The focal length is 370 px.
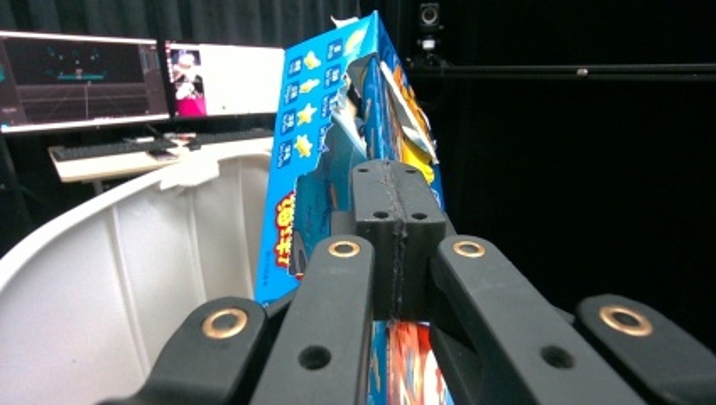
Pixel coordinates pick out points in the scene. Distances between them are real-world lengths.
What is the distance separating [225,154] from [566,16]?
1220 millimetres

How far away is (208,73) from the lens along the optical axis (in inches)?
73.36

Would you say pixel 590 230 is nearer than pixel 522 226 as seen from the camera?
Yes

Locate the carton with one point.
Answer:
(326, 142)

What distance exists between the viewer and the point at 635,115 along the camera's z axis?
3.071 ft

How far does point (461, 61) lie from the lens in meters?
1.39

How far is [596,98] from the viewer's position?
1.01m

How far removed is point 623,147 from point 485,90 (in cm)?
49.7

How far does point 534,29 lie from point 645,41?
1.039 ft

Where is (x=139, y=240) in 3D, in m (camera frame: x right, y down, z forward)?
(-0.073, 0.013, 0.122)

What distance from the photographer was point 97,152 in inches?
56.63

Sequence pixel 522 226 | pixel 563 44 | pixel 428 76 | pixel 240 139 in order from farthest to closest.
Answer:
pixel 240 139
pixel 428 76
pixel 522 226
pixel 563 44

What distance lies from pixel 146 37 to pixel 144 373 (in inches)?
77.46

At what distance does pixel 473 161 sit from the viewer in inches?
55.80

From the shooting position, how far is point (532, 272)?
4.147ft

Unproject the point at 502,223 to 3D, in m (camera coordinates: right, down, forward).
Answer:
(0.531, 0.077, 1.347)

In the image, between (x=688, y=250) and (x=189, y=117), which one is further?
(x=189, y=117)

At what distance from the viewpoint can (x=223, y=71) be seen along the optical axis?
75.21 inches
